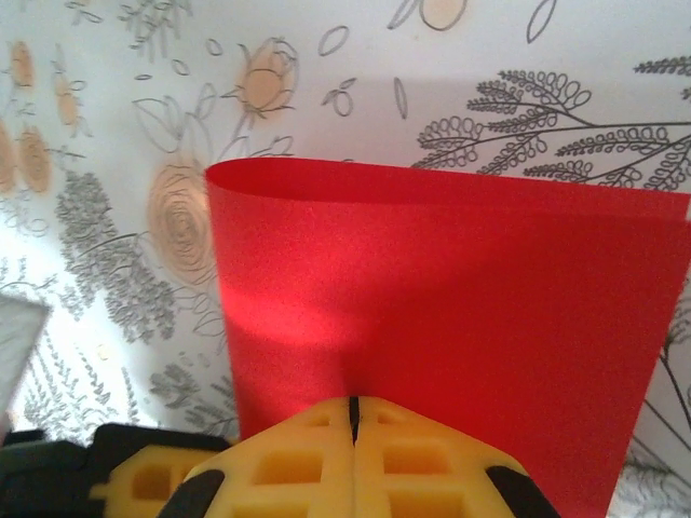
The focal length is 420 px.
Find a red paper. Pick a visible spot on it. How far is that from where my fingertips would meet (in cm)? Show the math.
Where the fingertips would meet: pixel (354, 419), depth ≈ 9.3 cm
Red paper: pixel (502, 307), depth ≈ 7.5 cm
Ahead = object depth − fingertip depth = 7.5 − 9.3 = -1.8 cm
Right of the fingertips ≈ 2.6 cm
Down from the fingertips ≈ -2.7 cm
Straight-line distance = √(ahead² + right² + down²) = √((-1.8)² + 2.6² + (-2.7)²) = 4.2 cm
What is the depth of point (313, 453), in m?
0.070
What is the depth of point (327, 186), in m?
0.094
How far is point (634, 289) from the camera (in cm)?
6.7
